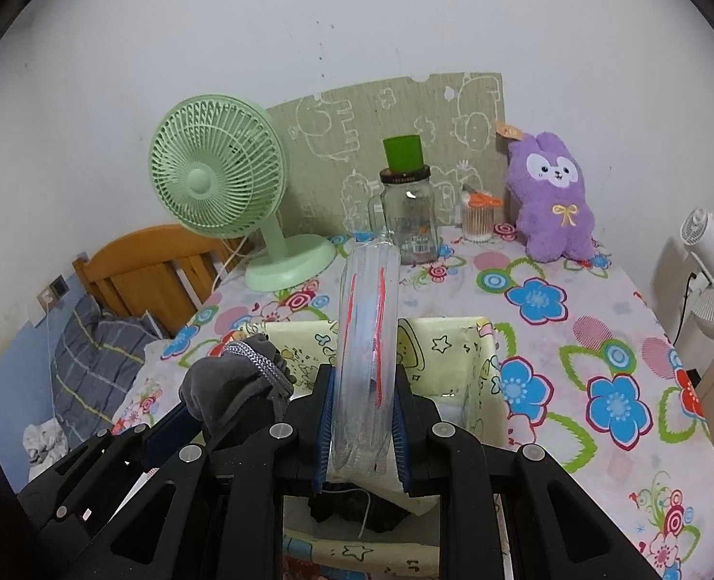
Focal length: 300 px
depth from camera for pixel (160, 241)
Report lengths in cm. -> It's 66 centimetres away.
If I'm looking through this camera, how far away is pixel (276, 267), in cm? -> Looks like 49 centimetres.
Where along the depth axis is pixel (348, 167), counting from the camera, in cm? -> Estimated at 52 centimetres.
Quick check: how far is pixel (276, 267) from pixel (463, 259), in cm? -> About 30 centimetres apart.
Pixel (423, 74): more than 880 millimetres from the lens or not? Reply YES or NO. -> NO
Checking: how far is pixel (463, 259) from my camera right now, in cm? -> Around 43 centimetres.
